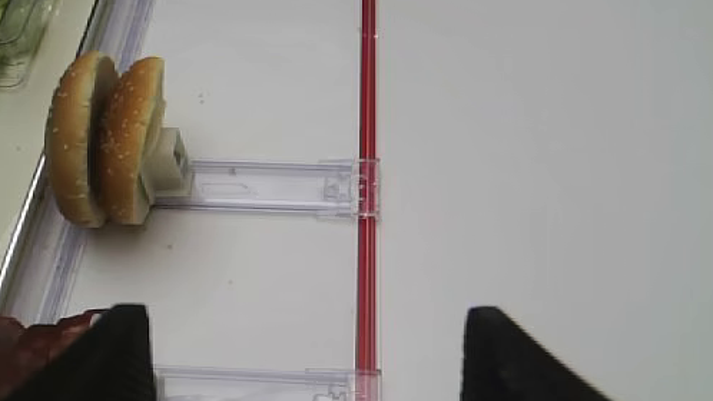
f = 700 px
[request] How far are the pincers' tips from the red rod?
A: 13.0 cm
B: 21.1 cm
C: 8.0 cm
D: 34.4 cm
[reply] B
